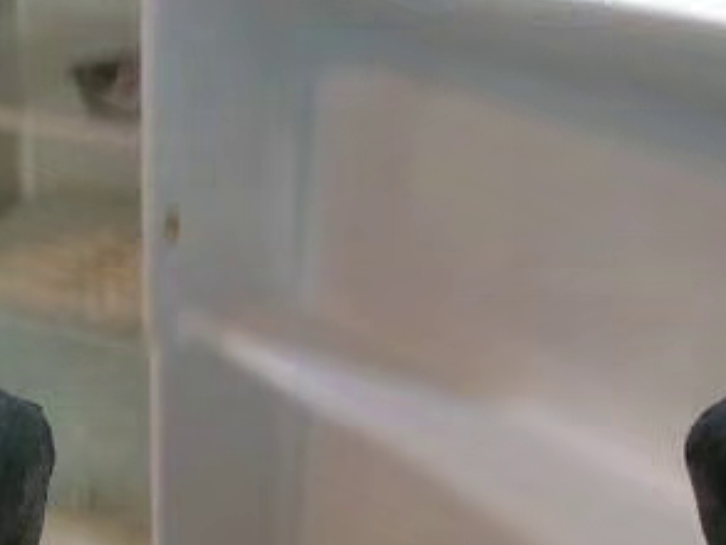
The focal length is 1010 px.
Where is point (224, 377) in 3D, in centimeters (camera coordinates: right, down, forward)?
(-7.7, 5.9, 55.5)

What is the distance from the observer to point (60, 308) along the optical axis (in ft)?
2.71

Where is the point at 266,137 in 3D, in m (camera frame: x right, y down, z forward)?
(-0.050, -0.067, 0.519)

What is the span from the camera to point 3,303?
0.84 m

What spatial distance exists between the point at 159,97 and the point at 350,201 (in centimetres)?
10.7

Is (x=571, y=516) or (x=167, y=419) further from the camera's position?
(x=167, y=419)

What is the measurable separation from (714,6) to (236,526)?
418 mm

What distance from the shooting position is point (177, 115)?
19.48 inches

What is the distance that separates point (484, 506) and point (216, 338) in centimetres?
18.3

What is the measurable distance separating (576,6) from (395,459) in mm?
208

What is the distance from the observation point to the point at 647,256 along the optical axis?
1.324ft

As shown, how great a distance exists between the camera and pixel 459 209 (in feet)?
1.54

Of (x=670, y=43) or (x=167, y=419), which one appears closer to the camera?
(x=670, y=43)

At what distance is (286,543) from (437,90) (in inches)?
12.28

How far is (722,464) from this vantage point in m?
0.09

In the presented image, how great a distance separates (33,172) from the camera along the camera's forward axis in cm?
106.2

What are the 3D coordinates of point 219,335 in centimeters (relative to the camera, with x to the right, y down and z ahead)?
(-7.7, 3.4, 53.1)

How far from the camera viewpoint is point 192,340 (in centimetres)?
54.2

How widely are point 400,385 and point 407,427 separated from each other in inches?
1.37

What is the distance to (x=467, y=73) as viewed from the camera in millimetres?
442
